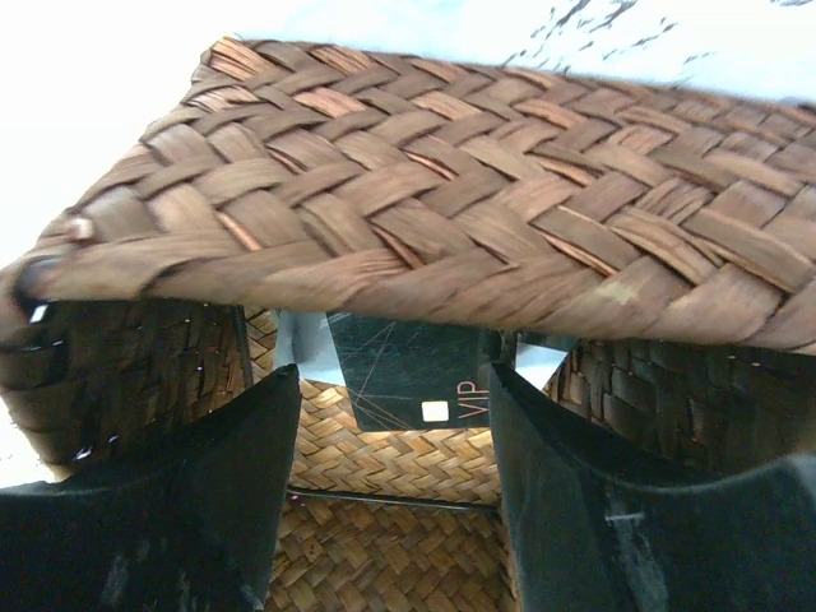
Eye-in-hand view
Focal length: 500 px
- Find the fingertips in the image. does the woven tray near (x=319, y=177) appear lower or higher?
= higher
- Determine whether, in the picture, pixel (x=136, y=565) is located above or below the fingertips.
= below
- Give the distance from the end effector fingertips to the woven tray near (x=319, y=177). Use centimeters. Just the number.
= 8.8
